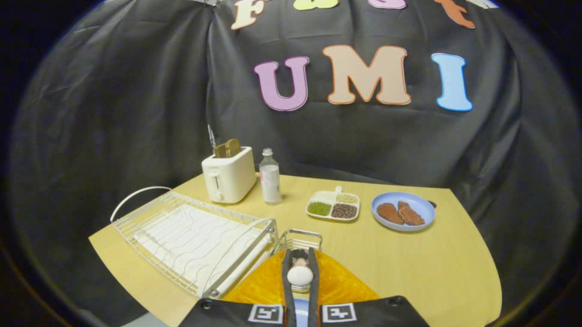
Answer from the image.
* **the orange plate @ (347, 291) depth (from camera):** 7.6 centimetres.
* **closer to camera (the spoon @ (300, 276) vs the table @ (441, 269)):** The spoon.
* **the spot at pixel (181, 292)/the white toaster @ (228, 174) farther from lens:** The white toaster @ (228, 174).
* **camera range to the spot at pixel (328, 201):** 58.7 centimetres.
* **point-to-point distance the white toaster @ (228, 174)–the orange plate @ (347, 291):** 57.4 centimetres.
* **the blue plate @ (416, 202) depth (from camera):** 49.4 centimetres.
